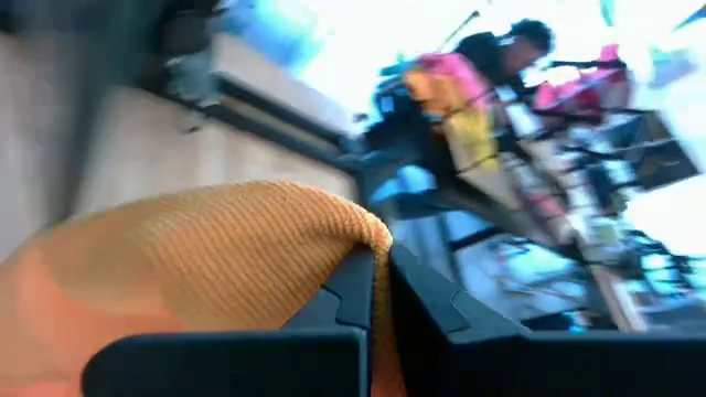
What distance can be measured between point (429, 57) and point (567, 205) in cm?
81.3

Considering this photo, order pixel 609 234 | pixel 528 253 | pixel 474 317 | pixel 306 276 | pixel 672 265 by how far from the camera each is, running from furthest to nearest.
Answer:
pixel 528 253, pixel 672 265, pixel 609 234, pixel 306 276, pixel 474 317

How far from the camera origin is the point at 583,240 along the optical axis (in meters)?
1.748

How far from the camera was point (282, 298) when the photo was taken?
0.106m

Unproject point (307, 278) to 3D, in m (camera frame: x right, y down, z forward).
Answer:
(-0.013, 0.023, 0.105)

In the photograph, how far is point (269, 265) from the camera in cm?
10.4

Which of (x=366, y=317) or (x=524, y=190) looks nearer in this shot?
(x=366, y=317)

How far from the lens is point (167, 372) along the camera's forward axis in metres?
0.036

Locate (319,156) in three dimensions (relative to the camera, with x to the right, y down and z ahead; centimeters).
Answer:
(-5.6, -7.5, 60.4)

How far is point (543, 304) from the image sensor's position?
3.069 m

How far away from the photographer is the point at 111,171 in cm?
36.5

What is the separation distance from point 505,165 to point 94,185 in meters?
1.411

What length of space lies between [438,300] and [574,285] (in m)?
3.592

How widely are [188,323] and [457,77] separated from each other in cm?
117.2

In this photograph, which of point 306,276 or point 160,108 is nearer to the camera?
point 306,276

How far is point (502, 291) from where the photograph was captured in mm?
3036

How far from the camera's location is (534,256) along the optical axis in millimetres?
3308

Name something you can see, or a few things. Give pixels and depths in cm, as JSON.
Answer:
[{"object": "cloth", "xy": [210, 248], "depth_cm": 10.5}]
